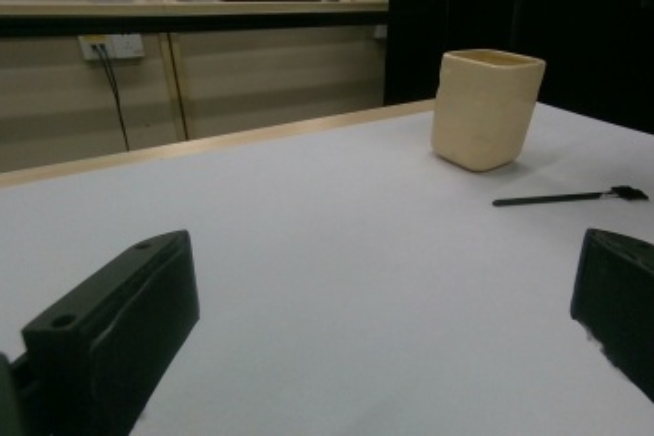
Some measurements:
Ignore everything else; how wide is the cup? I need it in inches. Round it.
4 in

The thin black brush is how far from the camera? I need it in inches. Round it.
15 in

what's the real distance the cup at (x=487, y=109) to the thin black brush at (x=569, y=197)
I need it in inches. Round it.
5 in

